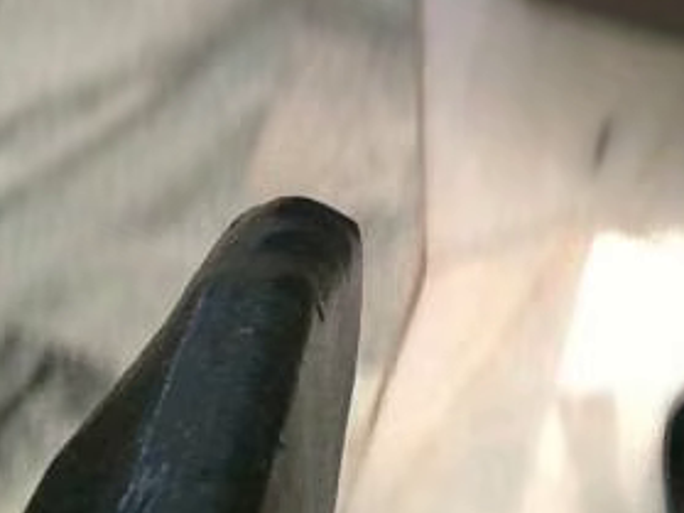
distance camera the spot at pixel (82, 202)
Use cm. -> 77.1 centimeters.
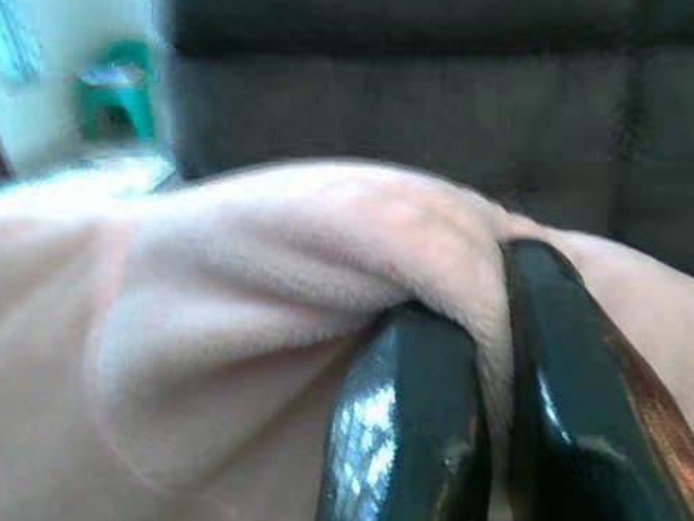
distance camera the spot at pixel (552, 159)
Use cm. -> 82.4 centimeters.
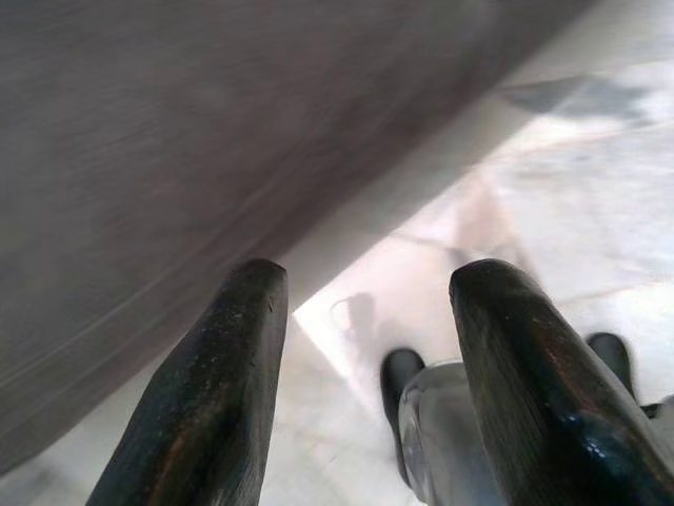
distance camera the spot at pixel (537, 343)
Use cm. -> 6.5 centimeters.
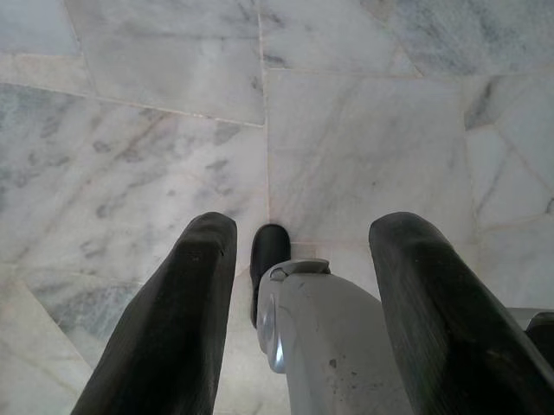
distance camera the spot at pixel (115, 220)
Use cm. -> 63.2 centimeters.
